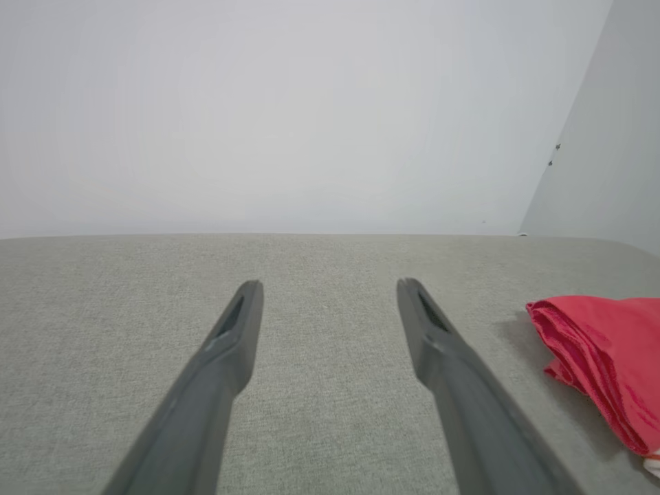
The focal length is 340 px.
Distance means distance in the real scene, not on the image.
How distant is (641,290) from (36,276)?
2.309ft

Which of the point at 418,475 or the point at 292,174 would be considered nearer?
the point at 418,475

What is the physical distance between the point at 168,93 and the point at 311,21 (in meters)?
0.248

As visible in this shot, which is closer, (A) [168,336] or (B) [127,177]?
(A) [168,336]

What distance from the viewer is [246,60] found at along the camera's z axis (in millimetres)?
514

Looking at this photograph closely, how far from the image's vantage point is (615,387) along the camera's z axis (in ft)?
0.742

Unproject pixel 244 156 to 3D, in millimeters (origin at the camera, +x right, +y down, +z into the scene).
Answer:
(-152, -161, 594)

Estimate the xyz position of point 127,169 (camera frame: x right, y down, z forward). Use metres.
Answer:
(-0.341, -0.131, 0.560)

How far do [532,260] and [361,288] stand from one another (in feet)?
0.865

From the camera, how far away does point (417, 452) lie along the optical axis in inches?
8.42

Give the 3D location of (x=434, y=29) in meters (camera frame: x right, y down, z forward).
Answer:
(0.176, -0.371, 0.556)

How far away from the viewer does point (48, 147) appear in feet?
1.688

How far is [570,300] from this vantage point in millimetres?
282

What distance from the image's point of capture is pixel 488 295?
36.9 centimetres

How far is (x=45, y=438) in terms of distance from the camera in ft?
0.643

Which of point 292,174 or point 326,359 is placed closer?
point 326,359

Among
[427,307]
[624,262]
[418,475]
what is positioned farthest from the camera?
[624,262]

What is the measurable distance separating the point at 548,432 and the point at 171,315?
305mm

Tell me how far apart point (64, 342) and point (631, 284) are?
2.060 ft

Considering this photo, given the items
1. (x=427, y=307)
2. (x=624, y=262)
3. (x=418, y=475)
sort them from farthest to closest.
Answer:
1. (x=624, y=262)
2. (x=418, y=475)
3. (x=427, y=307)

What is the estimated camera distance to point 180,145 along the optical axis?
0.560 m

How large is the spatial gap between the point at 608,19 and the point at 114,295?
0.946m

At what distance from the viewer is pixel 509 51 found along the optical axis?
1.992 feet
